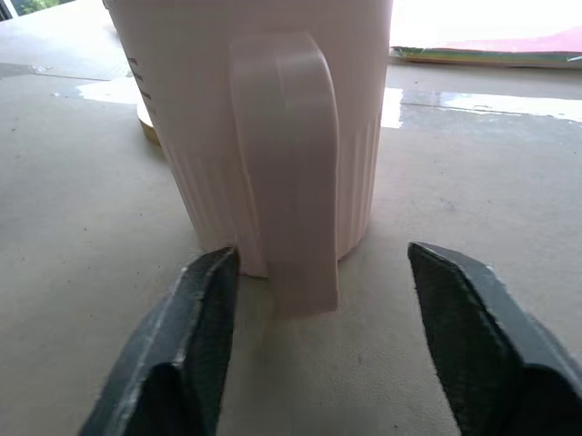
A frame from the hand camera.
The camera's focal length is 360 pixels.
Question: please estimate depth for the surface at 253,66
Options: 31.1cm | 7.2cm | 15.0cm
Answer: 7.2cm

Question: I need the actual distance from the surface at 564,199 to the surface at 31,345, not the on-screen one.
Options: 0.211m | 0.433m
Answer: 0.211m

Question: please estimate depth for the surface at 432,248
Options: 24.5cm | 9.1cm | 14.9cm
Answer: 9.1cm

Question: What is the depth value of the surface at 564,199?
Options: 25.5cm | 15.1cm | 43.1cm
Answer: 15.1cm

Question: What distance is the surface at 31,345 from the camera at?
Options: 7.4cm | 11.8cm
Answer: 11.8cm

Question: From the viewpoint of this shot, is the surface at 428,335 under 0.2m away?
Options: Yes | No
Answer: Yes

